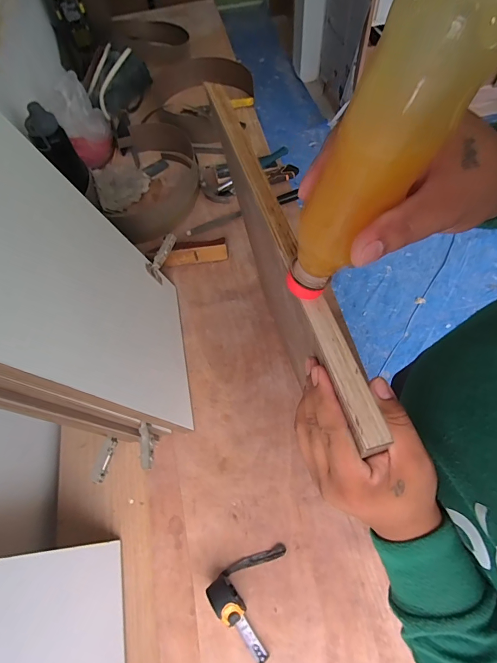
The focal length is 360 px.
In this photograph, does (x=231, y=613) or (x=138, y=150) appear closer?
(x=231, y=613)

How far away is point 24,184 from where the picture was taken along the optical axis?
1.635 feet

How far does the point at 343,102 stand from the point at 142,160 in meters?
1.300

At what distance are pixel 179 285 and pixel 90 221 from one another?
277 millimetres

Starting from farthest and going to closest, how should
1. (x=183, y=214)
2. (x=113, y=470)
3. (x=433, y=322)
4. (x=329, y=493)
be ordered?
(x=433, y=322), (x=183, y=214), (x=113, y=470), (x=329, y=493)

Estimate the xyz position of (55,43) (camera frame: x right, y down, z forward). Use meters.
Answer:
(-0.620, -0.927, 1.150)

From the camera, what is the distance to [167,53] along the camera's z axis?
4.427ft

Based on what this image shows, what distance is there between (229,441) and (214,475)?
0.210ft

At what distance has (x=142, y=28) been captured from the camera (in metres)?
1.326

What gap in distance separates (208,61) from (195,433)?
1.227 m

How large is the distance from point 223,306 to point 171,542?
1.532 ft

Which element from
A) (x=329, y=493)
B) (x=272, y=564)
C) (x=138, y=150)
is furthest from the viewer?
(x=138, y=150)

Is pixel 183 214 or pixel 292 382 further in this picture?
pixel 183 214

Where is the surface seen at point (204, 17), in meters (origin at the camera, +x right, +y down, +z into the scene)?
(-0.186, -1.323, 1.508)

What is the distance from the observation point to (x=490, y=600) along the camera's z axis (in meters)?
0.247

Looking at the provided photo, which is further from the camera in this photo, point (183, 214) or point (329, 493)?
point (183, 214)

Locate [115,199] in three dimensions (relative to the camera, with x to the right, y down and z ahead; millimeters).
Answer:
(-373, -368, 1001)

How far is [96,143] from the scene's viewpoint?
1.015 meters

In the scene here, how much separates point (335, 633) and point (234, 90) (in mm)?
1397

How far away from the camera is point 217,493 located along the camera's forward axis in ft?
2.052

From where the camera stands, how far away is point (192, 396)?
71.5cm

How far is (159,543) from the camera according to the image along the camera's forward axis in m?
0.600

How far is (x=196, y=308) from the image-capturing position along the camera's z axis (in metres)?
0.819
